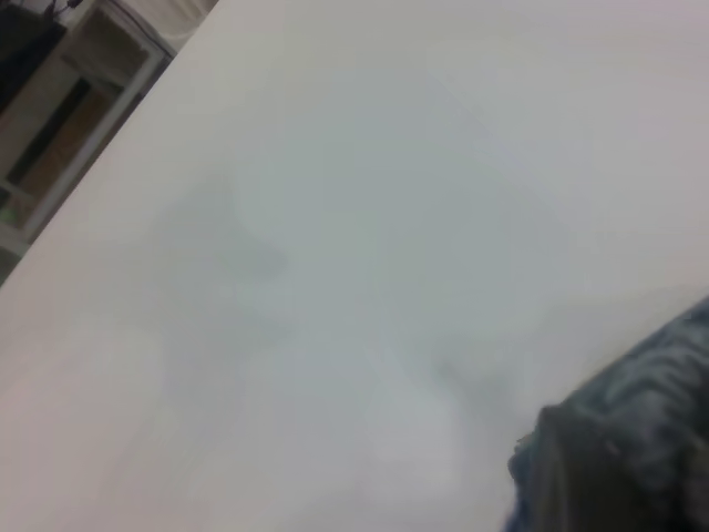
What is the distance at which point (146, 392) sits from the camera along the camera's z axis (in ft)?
1.413

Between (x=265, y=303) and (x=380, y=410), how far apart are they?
112 mm

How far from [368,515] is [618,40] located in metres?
0.268

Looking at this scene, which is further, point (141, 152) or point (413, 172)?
point (141, 152)

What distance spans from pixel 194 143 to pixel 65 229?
5.96 inches

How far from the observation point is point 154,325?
0.456 metres

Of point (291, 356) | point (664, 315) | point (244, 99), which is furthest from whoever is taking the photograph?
point (244, 99)

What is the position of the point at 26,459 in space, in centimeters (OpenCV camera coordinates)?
(-22.3, 13.0, 47.1)

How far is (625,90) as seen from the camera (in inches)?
13.12

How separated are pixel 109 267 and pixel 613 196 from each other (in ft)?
1.215

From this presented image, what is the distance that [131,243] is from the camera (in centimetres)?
51.6

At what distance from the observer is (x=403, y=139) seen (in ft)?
1.322

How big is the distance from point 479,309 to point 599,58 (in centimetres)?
14.8

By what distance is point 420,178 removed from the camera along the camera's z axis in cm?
38.1

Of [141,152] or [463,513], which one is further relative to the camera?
[141,152]

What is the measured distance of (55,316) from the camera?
1.747 ft

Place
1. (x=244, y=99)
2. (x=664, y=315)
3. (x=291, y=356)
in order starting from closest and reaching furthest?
(x=664, y=315)
(x=291, y=356)
(x=244, y=99)

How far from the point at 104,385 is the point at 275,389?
15.0cm

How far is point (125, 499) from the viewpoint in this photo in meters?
0.400

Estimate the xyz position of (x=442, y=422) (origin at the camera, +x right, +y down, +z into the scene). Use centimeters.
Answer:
(4.3, 6.9, 30.8)

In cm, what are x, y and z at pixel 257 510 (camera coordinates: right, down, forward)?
(-4.6, 12.1, 34.4)

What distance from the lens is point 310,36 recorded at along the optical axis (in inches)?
19.96

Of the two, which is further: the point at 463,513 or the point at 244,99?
the point at 244,99
